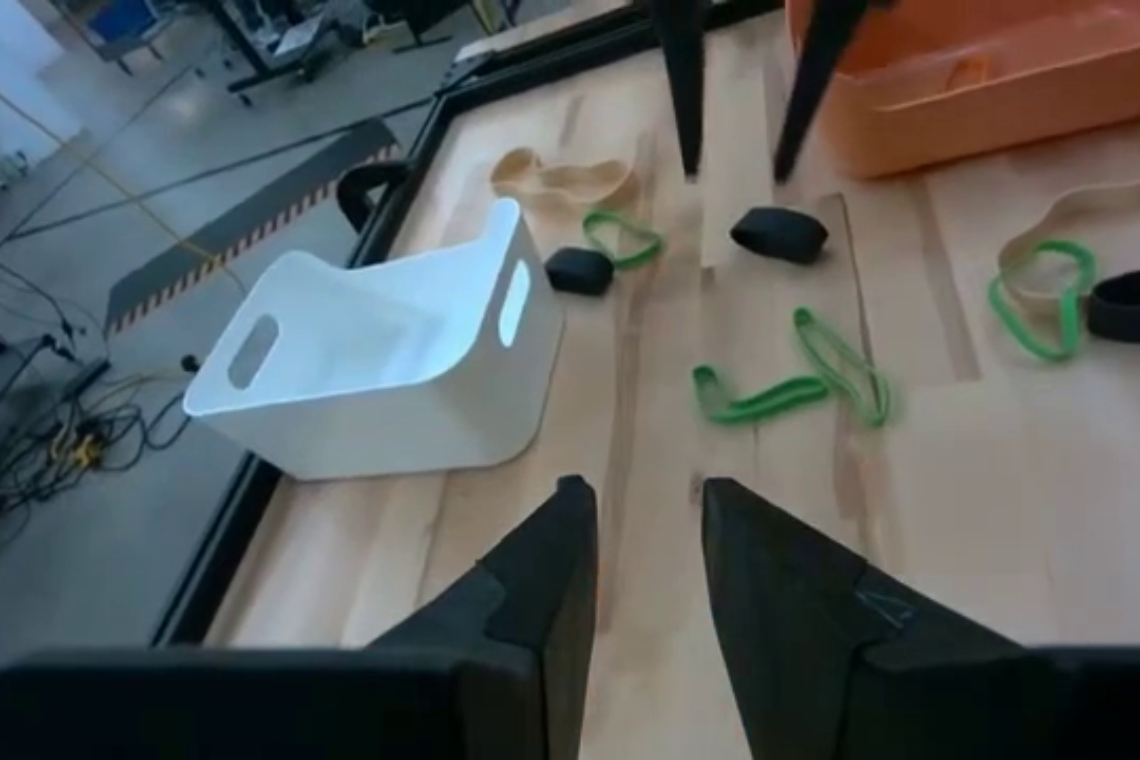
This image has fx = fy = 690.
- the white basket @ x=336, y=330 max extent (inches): 9
